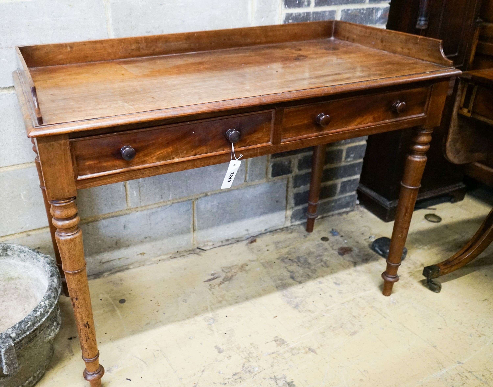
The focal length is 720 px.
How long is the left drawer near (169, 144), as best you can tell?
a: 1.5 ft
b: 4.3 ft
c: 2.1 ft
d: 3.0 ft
a
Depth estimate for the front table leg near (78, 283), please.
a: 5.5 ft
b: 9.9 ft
a
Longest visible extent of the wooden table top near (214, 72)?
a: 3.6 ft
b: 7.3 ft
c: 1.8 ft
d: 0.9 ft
a
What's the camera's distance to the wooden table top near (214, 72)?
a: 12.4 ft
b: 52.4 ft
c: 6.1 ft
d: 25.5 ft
c
